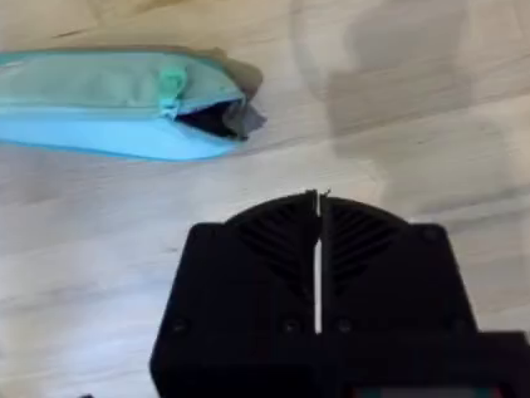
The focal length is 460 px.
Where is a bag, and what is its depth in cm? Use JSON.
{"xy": [69, 104], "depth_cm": 30.8}
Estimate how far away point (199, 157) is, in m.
0.365
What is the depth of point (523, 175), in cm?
40.1
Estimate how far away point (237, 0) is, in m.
0.370
